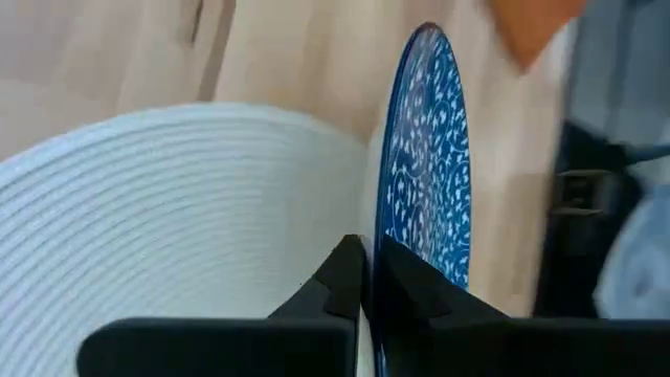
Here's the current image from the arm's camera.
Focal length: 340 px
Order the point at x=37, y=100 and the point at x=616, y=326 by distance to the camera: which is closest?
The point at x=616, y=326.
At what distance from the camera does the point at x=158, y=119 appear?
Approx. 7 in.
I'd like the distance from the camera to the point at x=186, y=253.
Approx. 7 in.
How far is the point at x=60, y=270 from where the picture was taken?
Approx. 6 in.
